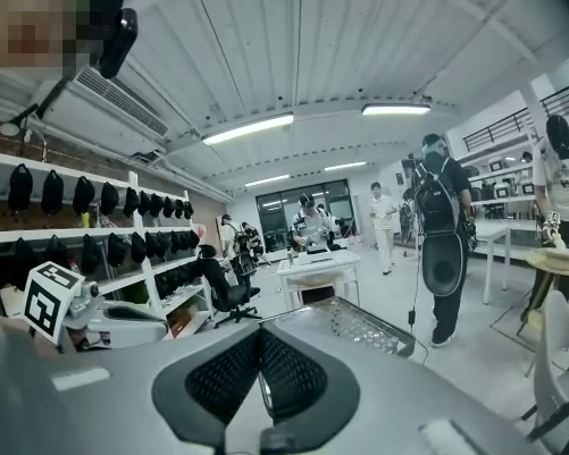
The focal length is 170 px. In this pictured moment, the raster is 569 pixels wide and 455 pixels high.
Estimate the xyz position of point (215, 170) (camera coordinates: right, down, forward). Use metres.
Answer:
(-1.639, -1.394, 3.818)

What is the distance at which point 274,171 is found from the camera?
4336 millimetres

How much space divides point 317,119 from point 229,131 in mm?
1548

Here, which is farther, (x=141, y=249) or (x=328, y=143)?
(x=328, y=143)

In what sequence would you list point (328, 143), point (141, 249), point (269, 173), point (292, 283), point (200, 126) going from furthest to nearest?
point (269, 173)
point (328, 143)
point (200, 126)
point (292, 283)
point (141, 249)

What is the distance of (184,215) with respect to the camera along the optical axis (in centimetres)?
206.4

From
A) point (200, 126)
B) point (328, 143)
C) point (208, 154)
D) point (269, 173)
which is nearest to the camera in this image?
point (200, 126)

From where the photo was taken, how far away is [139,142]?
1512 millimetres

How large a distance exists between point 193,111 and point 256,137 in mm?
1250

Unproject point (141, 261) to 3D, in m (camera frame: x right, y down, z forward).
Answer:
(-1.226, 0.283, 1.155)

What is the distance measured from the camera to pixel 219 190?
432.6 centimetres

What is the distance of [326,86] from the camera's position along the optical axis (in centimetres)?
188.2

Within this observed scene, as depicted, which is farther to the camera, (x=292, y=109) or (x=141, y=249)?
(x=292, y=109)

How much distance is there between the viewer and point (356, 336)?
651mm

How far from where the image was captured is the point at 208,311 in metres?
2.204

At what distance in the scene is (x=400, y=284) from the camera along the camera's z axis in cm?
231.9

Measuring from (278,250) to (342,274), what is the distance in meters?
3.107

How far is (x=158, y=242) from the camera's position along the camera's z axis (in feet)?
4.593

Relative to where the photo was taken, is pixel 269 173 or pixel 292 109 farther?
pixel 269 173

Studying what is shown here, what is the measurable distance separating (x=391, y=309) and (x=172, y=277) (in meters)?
2.488

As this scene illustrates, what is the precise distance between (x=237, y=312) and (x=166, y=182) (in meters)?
2.673

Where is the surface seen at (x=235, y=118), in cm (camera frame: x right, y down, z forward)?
(-66.3, -158.5, 218.7)

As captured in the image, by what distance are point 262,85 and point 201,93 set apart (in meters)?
0.708
